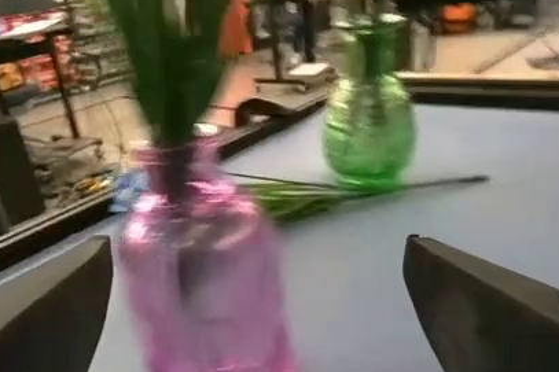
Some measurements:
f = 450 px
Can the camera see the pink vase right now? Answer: yes
